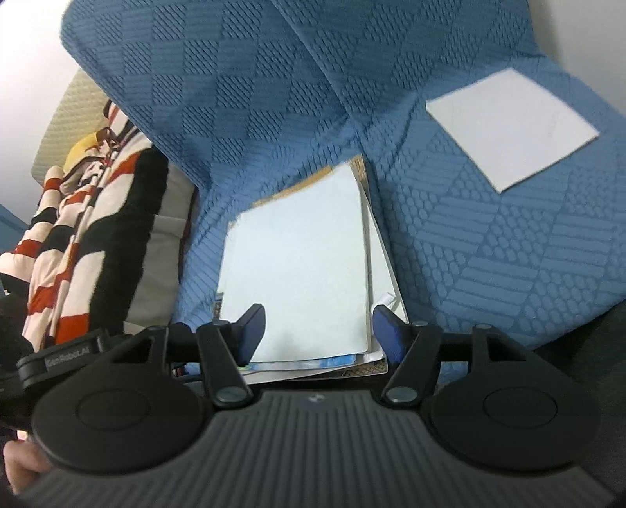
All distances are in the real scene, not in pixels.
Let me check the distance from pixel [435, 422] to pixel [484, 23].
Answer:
about 471 mm
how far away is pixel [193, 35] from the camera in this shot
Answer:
about 323 mm
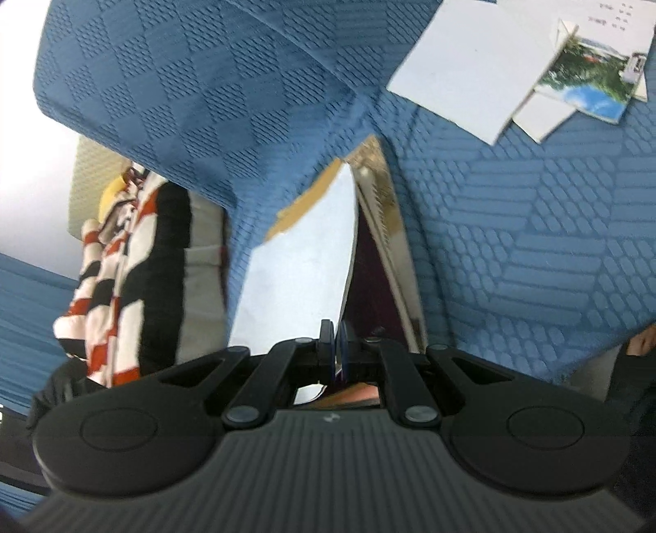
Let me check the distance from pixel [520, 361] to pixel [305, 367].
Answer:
about 138 mm
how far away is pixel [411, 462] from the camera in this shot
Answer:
about 42 mm
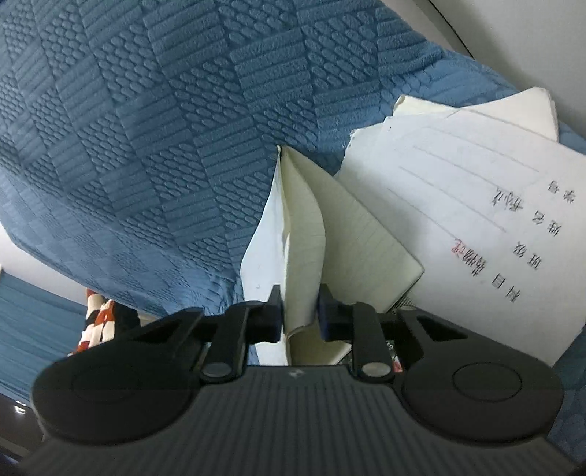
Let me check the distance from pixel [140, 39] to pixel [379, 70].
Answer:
about 189 mm
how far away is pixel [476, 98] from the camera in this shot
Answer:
about 122 mm
